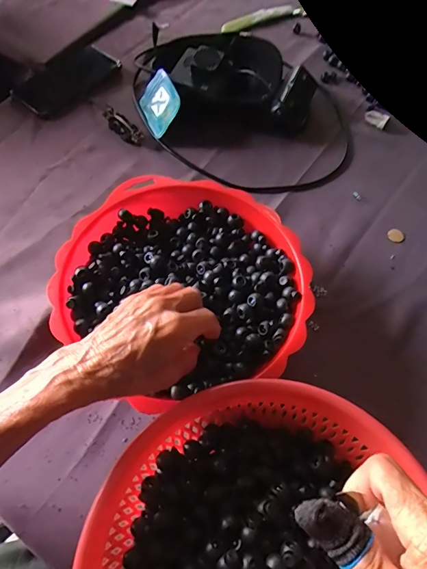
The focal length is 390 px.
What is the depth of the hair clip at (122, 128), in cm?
56.0
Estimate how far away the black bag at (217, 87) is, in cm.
58.3
